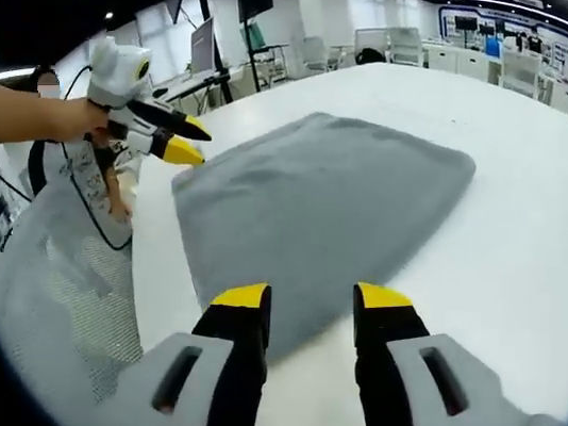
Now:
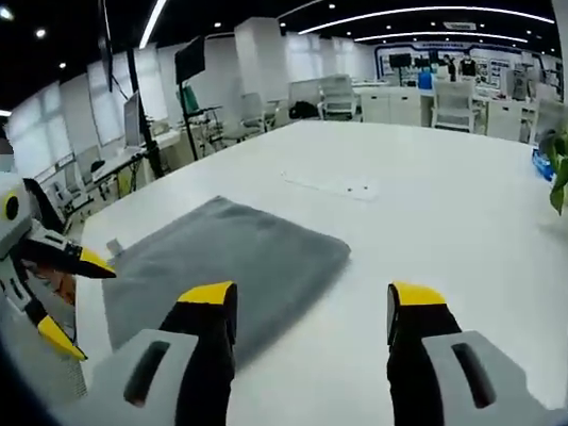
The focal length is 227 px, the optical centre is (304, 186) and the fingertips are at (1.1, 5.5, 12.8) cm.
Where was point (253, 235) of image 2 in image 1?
[371, 145]
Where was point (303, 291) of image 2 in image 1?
[442, 200]
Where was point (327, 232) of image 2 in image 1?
[453, 148]
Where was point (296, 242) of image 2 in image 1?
[422, 153]
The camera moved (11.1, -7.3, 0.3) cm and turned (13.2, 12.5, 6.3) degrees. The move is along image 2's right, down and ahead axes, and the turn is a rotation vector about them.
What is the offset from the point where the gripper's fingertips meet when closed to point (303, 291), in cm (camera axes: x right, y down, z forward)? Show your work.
In image 1: (442, 200)
Lens distortion: too large to triangulate
Depth ~ 25.0 cm
Right of the camera ~ -0.1 cm
Down from the camera ~ 12.5 cm
From the fingertips = (right, down, depth) - fingertips = (-0.1, 12.5, 25.0) - (1.1, 5.5, 12.8) = (-1.2, 7.0, 12.2) cm
Between the fingers? no
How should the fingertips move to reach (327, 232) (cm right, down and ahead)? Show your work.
In image 1: (453, 148)
Lens distortion: too large to triangulate
Depth ~ 34.5 cm
Right of the camera ~ 3.4 cm
Down from the camera ~ 7.2 cm
From the fingertips = (right, down, depth) - fingertips = (3.4, 7.2, 34.5) - (1.1, 5.5, 12.8) = (2.3, 1.7, 21.7) cm
Between the fingers? no
